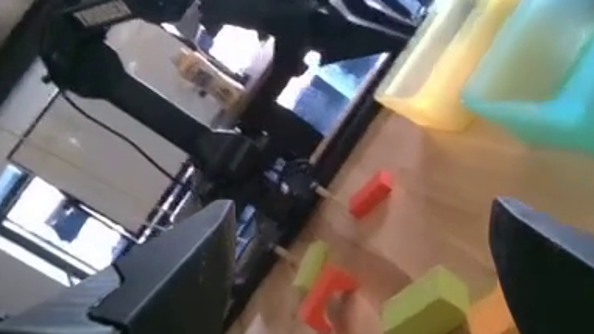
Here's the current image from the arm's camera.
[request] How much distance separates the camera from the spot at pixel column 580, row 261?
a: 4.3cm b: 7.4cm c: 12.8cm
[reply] b
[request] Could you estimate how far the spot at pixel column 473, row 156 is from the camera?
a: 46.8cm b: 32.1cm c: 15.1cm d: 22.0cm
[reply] a
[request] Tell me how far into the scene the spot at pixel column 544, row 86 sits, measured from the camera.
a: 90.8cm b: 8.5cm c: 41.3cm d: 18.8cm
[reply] c
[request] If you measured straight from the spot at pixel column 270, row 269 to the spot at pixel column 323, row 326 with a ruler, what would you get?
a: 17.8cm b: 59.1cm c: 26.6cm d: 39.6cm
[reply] c
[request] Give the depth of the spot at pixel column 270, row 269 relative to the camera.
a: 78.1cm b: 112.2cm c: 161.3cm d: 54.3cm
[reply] a
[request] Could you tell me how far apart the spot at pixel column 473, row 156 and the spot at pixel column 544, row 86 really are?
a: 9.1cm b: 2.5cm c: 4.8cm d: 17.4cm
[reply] a
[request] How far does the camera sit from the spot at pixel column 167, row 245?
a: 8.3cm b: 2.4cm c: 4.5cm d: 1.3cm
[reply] a
